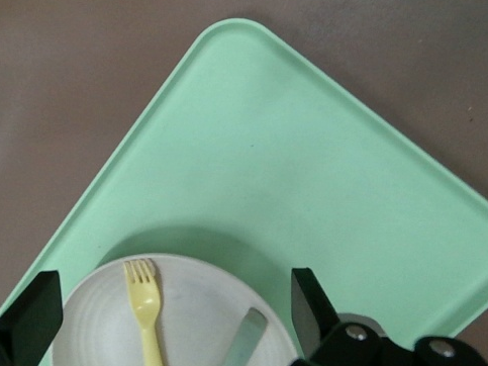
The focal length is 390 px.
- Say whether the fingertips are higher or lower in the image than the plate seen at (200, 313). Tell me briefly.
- The fingertips are higher in the image.
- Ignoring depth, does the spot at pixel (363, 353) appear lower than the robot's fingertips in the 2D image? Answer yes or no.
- Yes.
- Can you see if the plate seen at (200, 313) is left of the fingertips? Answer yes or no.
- No.
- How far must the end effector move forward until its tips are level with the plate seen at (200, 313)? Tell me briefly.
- 13.2 cm or so.
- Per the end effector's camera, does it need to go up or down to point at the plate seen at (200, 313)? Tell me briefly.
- Looks like down.
